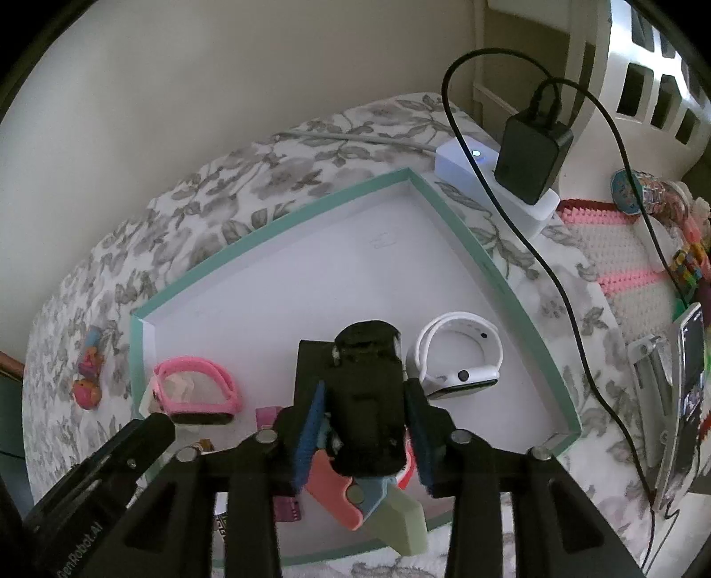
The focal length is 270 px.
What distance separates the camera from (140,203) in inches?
14.20

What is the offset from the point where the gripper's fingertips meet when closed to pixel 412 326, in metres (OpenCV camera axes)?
(0.034, -0.028, 0.054)

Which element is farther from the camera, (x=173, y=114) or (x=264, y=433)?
(x=173, y=114)

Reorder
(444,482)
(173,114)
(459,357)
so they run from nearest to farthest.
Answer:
(444,482), (459,357), (173,114)

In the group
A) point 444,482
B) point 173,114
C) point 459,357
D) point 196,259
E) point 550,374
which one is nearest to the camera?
point 444,482

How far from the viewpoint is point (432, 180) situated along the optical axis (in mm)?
236

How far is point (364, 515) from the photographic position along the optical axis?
10.8 centimetres

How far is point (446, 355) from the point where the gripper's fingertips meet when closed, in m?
0.070

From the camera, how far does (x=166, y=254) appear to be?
0.874ft

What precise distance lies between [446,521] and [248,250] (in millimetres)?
244

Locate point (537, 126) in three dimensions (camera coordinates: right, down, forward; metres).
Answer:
(0.116, -0.123, 0.119)

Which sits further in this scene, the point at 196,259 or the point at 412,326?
the point at 196,259

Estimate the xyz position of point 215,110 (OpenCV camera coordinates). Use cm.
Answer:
(-22.2, -31.1, 28.8)

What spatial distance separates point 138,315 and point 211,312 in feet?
0.292

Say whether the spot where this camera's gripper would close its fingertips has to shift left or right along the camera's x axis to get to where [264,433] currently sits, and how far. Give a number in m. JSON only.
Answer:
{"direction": "left", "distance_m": 0.031}

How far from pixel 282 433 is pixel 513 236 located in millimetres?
221

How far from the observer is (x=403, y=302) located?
0.190 meters

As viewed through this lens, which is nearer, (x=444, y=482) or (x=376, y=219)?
(x=444, y=482)

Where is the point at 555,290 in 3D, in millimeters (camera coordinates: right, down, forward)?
(153, -18, 175)

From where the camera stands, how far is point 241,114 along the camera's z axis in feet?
1.022

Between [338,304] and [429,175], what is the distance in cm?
15.9

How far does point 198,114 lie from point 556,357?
0.532 metres

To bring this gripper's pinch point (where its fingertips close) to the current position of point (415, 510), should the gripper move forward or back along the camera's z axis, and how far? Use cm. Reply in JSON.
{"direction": "back", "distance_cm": 2.3}

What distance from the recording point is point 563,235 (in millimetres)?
192

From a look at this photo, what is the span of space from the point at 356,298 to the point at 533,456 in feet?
0.511

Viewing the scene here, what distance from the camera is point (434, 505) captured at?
13.6cm

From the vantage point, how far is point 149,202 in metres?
0.337
